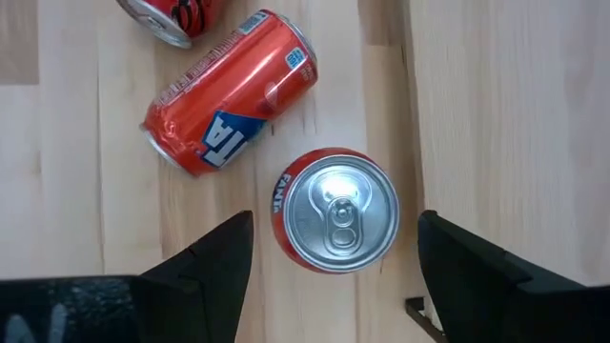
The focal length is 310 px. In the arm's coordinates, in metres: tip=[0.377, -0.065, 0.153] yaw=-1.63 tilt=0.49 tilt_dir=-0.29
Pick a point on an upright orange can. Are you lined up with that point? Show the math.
Upright orange can: pixel (335, 211)
Where the gripper would land: (324, 221)
Gap right in the image ≈ 0.006 m
Gap up in the image ≈ 0.004 m
Image right, in the arm's axes = (cos(yaw), sin(yaw)) = (cos(-1.63), sin(-1.63)) = (-0.059, -0.998)
Image up, in the arm's axes = (-sin(yaw), cos(yaw)) = (0.998, -0.059)
Move = gap right × image right + gap up × image up = 0.006 × (-0.059, -0.998) + 0.004 × (0.998, -0.059) = (0.004, -0.006) m
Goal = tip + move = (0.377, -0.065) + (0.004, -0.006) = (0.381, -0.071) m
Distance to move = √(0.004² + (-0.006)²) = 0.007 m
Lined up (within 0.02 m)? 0.007 < 0.02, so yes
